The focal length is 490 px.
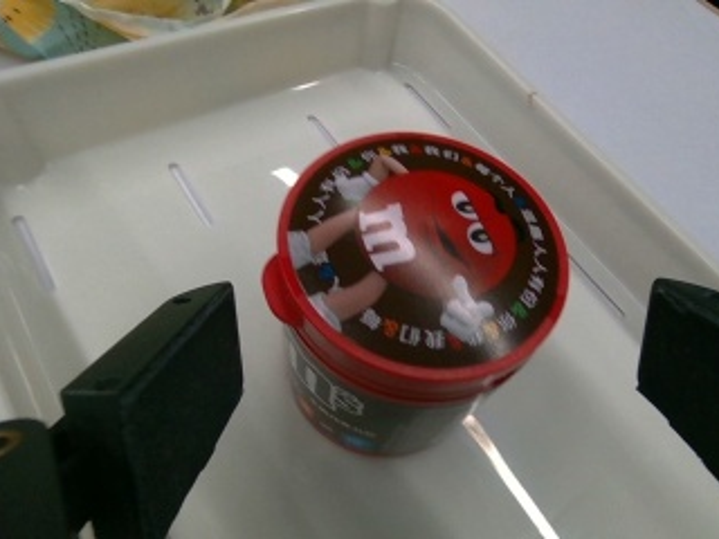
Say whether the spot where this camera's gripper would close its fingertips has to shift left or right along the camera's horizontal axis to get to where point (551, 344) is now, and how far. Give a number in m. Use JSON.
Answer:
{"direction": "right", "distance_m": 0.056}

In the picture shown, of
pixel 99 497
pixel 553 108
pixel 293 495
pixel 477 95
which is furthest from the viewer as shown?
pixel 477 95

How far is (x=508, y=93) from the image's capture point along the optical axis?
206 mm

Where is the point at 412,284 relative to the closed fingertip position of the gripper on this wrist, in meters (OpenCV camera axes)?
(-0.007, -0.004, -0.014)

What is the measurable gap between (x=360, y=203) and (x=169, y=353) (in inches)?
2.03

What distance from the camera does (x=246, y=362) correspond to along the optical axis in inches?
6.47

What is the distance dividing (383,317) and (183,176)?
0.444 feet

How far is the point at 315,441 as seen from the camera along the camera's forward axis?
15.4 cm

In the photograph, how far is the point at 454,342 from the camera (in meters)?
0.093

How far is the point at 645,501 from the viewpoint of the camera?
15.7 cm

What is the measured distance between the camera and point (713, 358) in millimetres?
72

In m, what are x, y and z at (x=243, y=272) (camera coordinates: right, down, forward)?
(-0.041, 0.001, 0.181)

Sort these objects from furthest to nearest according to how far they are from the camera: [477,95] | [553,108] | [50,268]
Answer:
[477,95] > [553,108] > [50,268]

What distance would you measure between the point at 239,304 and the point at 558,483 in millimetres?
124

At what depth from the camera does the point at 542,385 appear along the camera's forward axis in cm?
17.3

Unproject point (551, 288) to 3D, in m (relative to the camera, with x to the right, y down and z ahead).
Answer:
(0.042, 0.004, 0.102)

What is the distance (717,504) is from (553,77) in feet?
0.723

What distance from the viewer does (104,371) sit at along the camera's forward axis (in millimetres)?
67

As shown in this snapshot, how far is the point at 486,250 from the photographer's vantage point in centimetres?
10.3

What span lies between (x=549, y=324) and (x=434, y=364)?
1.05 inches

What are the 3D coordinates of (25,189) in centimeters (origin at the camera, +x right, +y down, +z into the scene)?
(-12.0, -2.9, 18.6)

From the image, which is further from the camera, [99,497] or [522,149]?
[522,149]

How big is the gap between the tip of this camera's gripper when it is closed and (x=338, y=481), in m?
0.074

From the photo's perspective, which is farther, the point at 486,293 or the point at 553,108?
the point at 553,108

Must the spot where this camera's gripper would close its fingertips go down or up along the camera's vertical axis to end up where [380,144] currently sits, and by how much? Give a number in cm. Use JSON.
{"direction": "up", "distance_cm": 3.7}

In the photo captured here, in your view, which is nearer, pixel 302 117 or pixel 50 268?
pixel 50 268

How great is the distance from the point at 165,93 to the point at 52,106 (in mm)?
38
